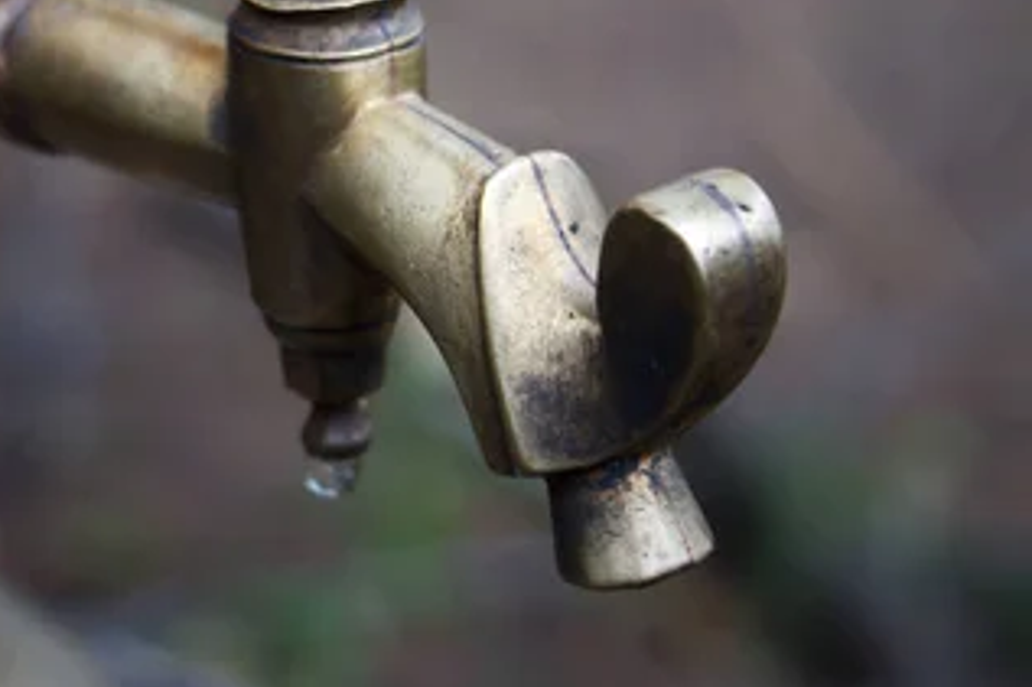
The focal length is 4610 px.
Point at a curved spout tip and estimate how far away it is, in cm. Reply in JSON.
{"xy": [626, 522], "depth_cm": 39.6}
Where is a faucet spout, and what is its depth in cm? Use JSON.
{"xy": [564, 317], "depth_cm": 39.5}
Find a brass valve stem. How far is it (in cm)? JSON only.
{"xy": [294, 118], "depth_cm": 41.8}
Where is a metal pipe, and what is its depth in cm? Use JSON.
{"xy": [50, 60], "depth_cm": 44.3}
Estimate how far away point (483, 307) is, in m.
0.396
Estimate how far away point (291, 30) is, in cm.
41.6
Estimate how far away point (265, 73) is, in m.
0.419
